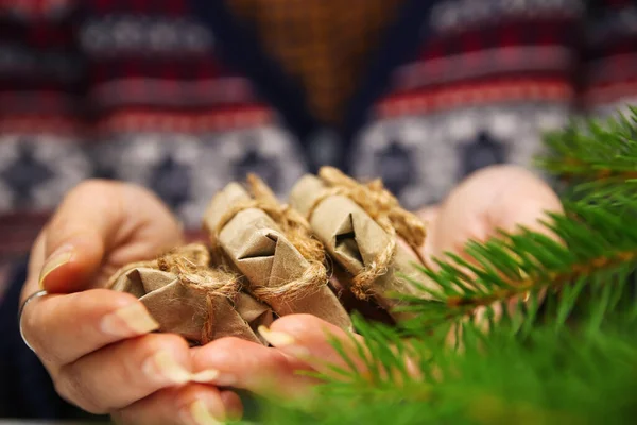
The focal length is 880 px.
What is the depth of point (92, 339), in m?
0.256
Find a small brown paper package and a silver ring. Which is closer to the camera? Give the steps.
Small brown paper package: pixel (192, 296), depth ≈ 25.8 cm
Silver ring: pixel (22, 309), depth ≈ 28.6 cm
Compare the depths: 25.8 < 28.6
Closer to the camera: small brown paper package
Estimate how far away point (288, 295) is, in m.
0.258
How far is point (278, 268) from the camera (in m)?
0.259
